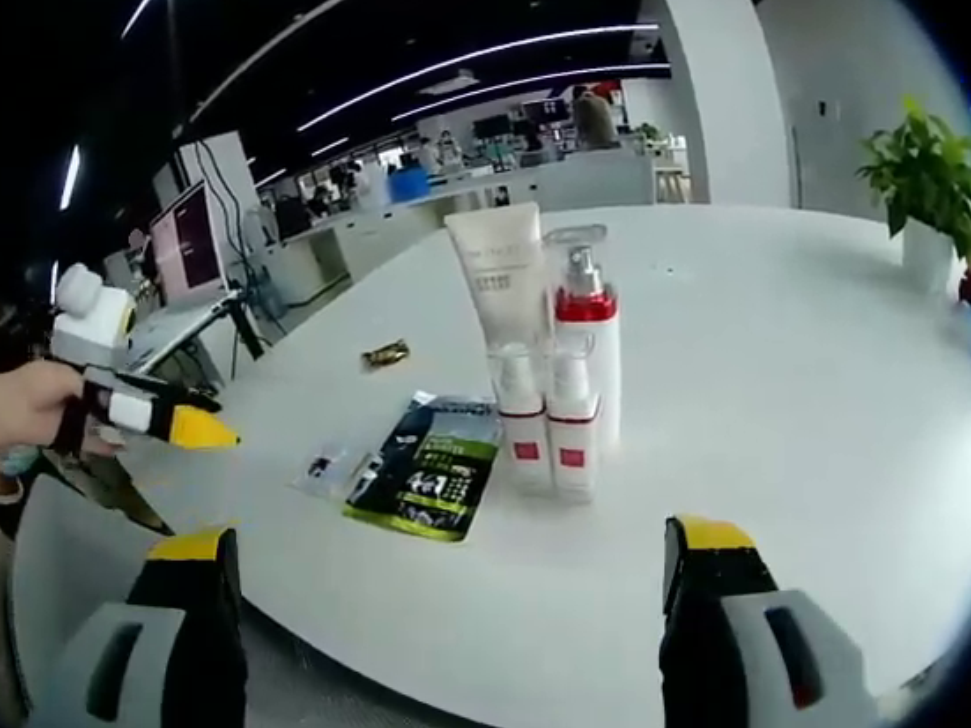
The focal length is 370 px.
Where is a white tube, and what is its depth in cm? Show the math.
Pixel: (497, 245)
Endpoints: (469, 283), (542, 272)
Size in the image = √((542 − 469)² + (283 − 272)²) = 74 px
Physical size ≈ 4.8 cm
Depth = focal length × physical size / size in the image = 370 × 4.8 / 74 = 24.0 cm
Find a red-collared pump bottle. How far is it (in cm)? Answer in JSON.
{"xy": [584, 298], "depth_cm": 20.4}
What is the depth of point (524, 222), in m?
0.207
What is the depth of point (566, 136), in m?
3.627
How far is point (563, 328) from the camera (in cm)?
21.3
